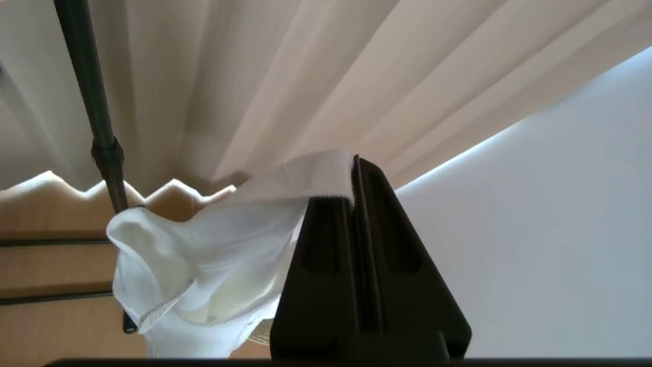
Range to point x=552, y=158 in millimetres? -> Roughly 870 millimetres.
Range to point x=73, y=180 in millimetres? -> Roughly 1013 millimetres.
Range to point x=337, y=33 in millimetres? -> Roughly 595 millimetres.
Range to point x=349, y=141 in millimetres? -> Roughly 951 millimetres.
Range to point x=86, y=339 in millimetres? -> Roughly 965 millimetres.
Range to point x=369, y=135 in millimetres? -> Roughly 933 millimetres.
